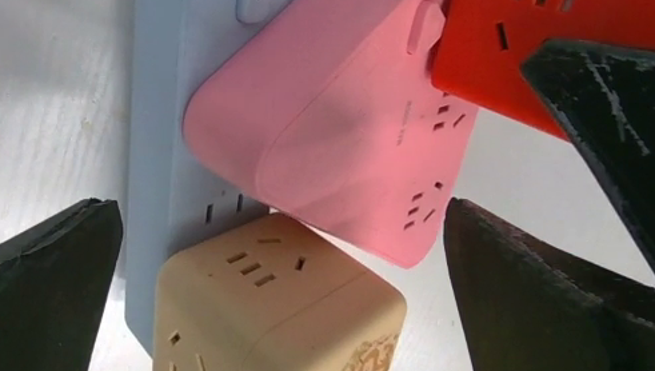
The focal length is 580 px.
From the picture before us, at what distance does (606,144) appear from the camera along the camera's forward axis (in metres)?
0.145

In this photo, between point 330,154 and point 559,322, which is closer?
point 559,322

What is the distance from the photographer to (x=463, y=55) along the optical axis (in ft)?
0.551

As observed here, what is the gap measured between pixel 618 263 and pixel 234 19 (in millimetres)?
353

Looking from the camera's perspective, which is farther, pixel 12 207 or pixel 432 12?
pixel 12 207

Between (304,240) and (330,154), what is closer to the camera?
(330,154)

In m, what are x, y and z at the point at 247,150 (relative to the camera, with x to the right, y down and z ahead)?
(-0.021, -0.009, 0.145)

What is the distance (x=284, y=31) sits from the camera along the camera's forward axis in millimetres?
155

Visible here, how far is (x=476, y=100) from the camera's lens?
17.1cm

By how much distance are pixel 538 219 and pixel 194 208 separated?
0.746 feet

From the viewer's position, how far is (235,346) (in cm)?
15.4

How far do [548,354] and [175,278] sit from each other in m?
0.109

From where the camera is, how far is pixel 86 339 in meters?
0.126

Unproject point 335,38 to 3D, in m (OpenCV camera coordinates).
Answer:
(0.001, -0.039, 0.152)

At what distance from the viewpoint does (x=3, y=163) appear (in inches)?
7.01

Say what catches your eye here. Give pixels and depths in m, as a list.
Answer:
- pink strip (338, 120): 0.158 m
- light blue strip (199, 15): 0.148 m
- tan cube (278, 342): 0.152 m

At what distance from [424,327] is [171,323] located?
198 millimetres

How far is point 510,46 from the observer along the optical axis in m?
0.159
